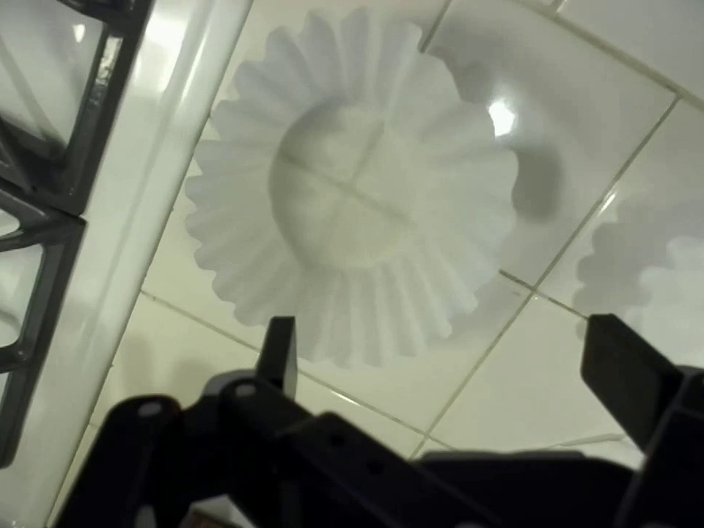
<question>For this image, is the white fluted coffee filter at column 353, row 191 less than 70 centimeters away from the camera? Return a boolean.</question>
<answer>true</answer>
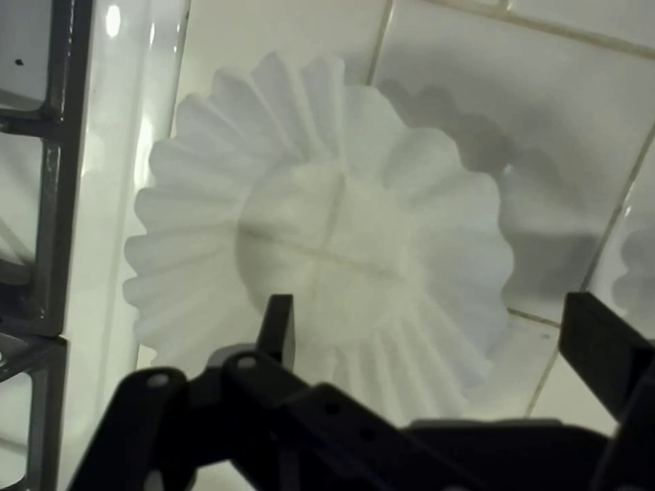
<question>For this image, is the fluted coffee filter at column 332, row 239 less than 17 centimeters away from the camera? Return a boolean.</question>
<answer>false</answer>
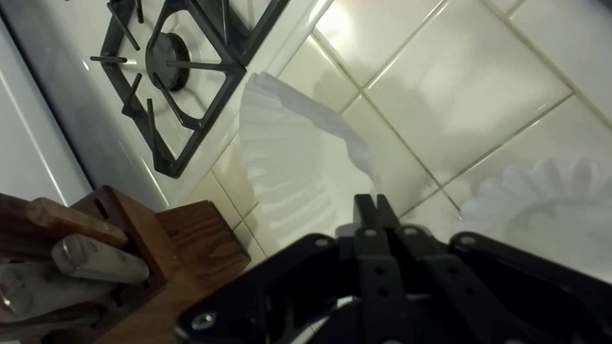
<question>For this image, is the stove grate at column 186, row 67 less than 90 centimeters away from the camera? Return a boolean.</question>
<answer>true</answer>
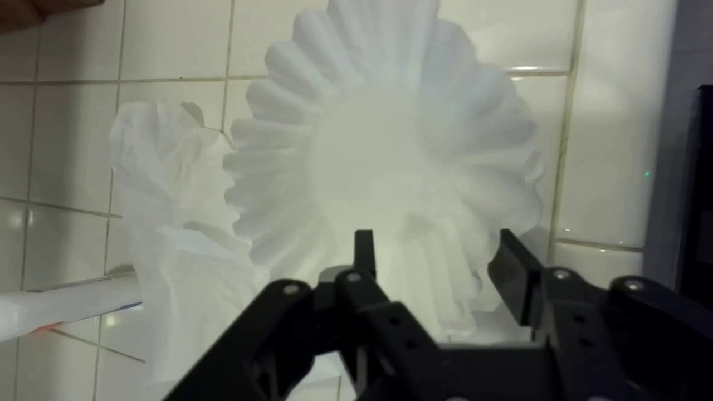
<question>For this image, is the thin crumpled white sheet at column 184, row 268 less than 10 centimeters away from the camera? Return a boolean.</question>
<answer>false</answer>
